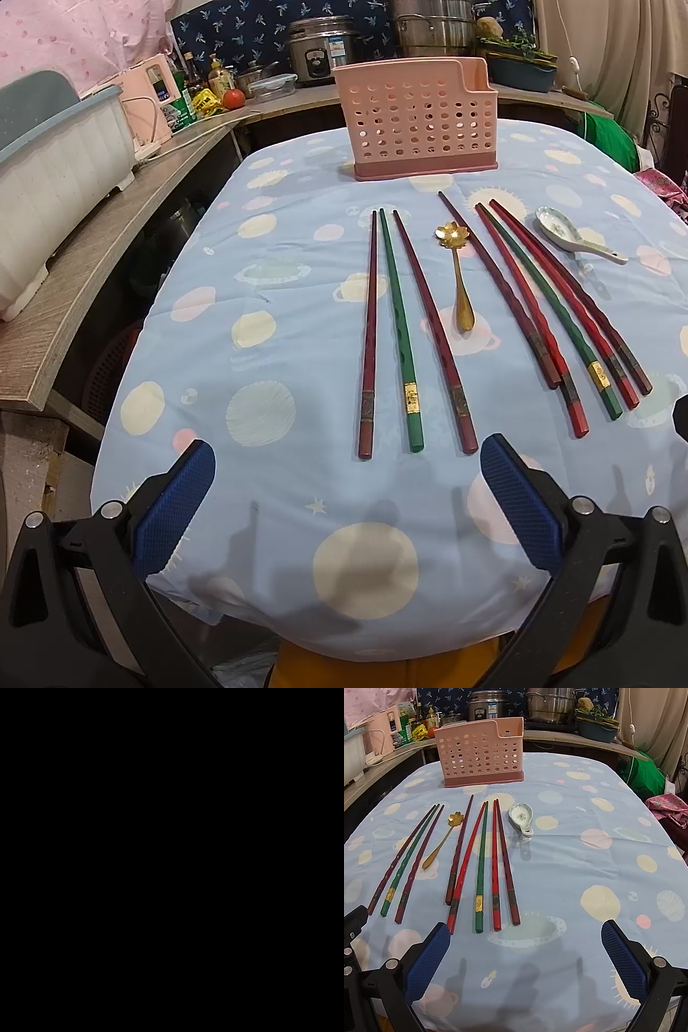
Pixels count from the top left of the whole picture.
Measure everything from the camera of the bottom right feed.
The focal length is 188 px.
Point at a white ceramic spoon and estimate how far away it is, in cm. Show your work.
Position in the image: (522, 817)
Endpoints: (509, 821), (532, 820)
Size in pixels = √((532 − 509)² + (821 − 820)²) = 23 px
Actual size ≈ 3.4 cm
Depth = focal length × actual size ÷ size in pixels = 188 × 3.4 ÷ 23 = 27.8 cm
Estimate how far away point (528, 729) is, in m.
0.790
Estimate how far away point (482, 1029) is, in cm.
11.2
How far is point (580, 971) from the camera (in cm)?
14.7
